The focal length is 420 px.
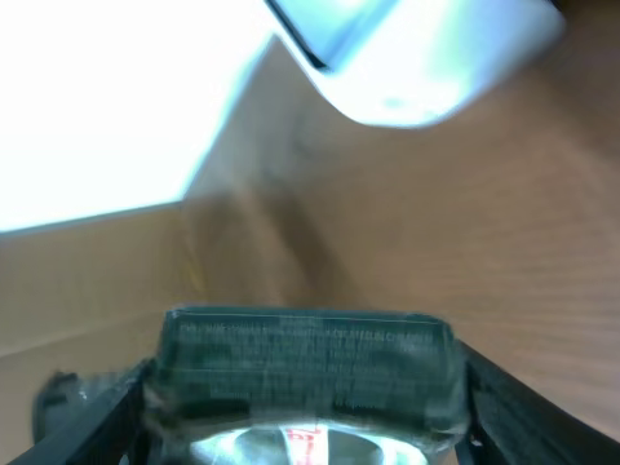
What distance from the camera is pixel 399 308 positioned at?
0.296 m

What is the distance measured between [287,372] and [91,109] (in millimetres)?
476

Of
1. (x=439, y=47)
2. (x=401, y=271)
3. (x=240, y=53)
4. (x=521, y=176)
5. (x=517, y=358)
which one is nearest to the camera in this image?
(x=439, y=47)

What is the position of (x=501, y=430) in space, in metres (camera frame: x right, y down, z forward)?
(0.033, 0.034, 0.073)

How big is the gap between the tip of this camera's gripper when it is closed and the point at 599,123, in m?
0.154

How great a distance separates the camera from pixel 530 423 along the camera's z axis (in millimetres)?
64

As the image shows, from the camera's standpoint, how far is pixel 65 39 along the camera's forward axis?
13.04 inches

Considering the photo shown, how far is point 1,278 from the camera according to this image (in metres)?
0.811

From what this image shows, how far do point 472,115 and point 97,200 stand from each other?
0.771 m

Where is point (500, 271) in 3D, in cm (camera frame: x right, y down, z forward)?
(9.6, 2.0, 21.7)

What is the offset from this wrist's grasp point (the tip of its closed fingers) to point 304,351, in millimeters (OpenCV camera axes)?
(4, -13, -18)

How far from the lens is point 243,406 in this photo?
2.81 inches

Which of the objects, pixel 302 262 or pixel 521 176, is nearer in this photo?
pixel 521 176

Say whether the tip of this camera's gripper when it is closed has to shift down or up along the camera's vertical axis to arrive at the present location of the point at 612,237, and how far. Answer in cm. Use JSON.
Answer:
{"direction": "up", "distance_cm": 3.3}

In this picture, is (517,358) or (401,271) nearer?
(517,358)

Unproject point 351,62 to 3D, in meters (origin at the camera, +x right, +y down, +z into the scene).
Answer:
(0.018, -0.072, 0.179)

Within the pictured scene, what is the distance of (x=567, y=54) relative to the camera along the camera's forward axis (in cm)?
16.8

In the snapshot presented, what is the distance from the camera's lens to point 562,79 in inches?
6.77

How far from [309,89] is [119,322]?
728 mm

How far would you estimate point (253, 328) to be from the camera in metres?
0.080

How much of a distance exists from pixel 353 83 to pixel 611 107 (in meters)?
0.098

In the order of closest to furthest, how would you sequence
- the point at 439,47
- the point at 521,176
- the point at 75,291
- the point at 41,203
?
the point at 439,47 → the point at 521,176 → the point at 41,203 → the point at 75,291

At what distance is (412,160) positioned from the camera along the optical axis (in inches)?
10.07

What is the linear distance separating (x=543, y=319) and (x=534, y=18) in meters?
0.131

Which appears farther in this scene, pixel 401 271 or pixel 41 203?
pixel 41 203

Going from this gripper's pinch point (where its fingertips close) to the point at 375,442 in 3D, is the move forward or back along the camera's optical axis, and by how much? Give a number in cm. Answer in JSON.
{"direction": "back", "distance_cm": 2.0}

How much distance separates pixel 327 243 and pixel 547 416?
304 millimetres
